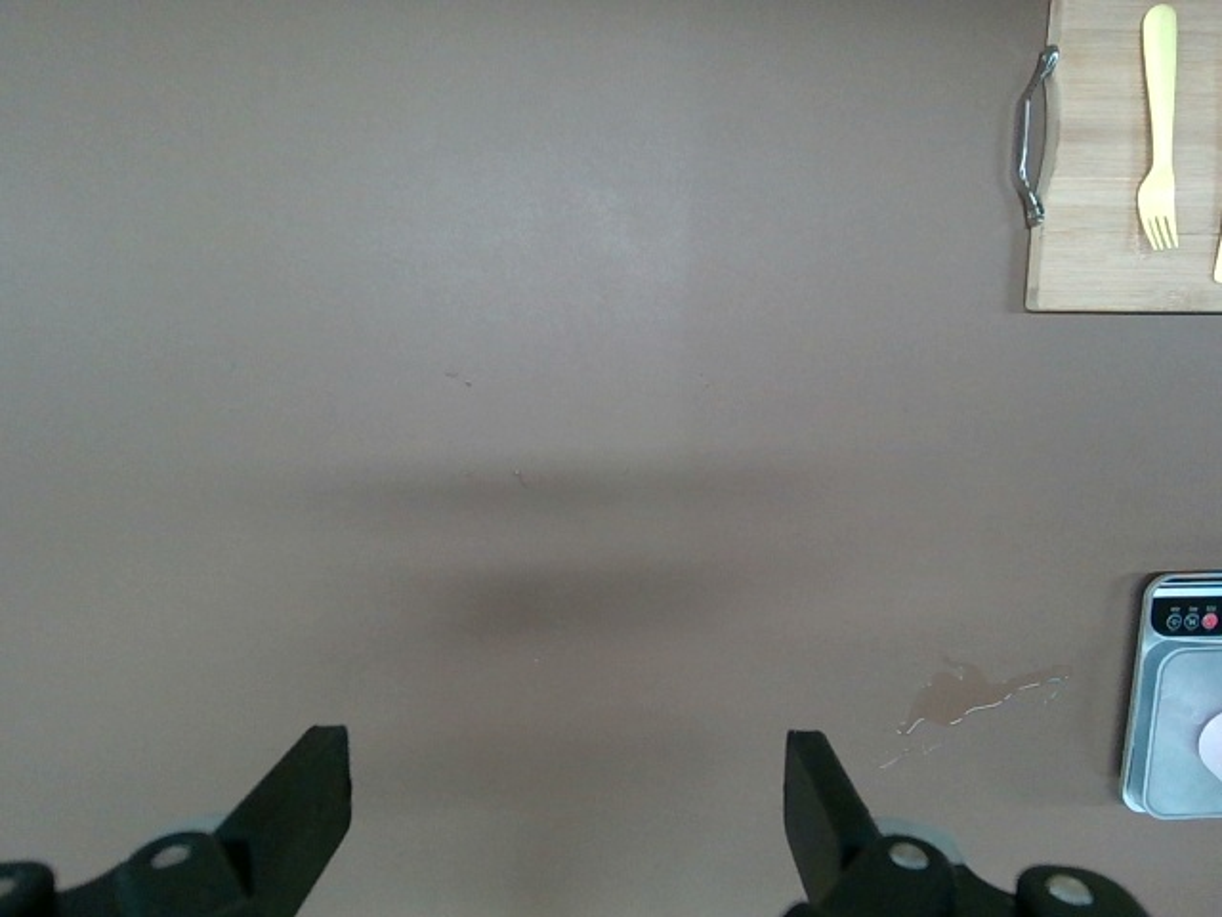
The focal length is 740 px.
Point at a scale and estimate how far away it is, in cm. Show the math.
Pixel: (1173, 740)
Edges: (1171, 574), (1171, 818)
Size in the image = 818 - 574 = 244 px
Physical size ≈ 20.0 cm
Distance = focal length * physical size / size in the image = 740 * 20.0 / 244 = 60.7 cm
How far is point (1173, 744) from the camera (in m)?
0.57
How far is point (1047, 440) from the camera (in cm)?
55.5
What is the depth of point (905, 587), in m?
0.57
